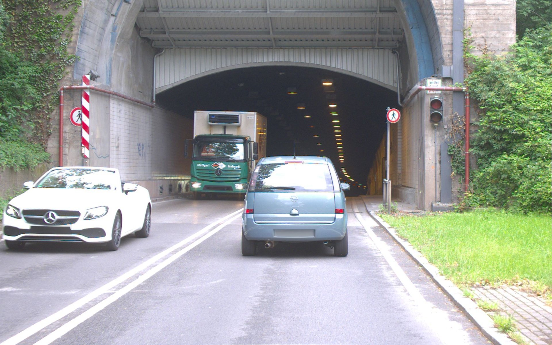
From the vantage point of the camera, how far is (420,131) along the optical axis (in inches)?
1376

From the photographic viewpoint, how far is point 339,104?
172ft

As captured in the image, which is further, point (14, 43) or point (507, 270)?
point (14, 43)

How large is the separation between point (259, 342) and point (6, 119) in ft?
71.3

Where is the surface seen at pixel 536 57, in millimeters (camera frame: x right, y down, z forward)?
(7445, -3156, 27951)

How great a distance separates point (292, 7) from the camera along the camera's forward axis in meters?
35.1

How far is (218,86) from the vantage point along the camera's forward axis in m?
43.1

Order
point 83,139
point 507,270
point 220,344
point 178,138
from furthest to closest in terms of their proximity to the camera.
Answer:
point 178,138 > point 83,139 > point 507,270 > point 220,344

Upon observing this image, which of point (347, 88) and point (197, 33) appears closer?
point (197, 33)

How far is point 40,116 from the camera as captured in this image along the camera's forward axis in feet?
99.2

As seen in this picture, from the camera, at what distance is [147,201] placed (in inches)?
717

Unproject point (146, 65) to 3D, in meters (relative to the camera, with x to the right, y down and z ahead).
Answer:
(-4.75, -3.84, 36.72)

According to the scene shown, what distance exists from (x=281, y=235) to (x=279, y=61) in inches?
978

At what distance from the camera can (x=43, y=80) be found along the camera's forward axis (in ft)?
98.9

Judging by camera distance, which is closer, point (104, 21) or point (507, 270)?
point (507, 270)

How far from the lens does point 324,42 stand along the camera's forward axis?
124ft

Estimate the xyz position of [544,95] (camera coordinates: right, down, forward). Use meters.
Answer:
(7.30, -1.96, 26.59)

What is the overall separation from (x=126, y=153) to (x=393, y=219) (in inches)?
488

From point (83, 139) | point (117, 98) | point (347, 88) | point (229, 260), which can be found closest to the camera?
point (229, 260)

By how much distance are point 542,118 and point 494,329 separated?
1842cm

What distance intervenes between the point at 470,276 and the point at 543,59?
56.1 ft

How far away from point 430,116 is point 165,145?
14.0 metres

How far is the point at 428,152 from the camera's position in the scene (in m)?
30.4
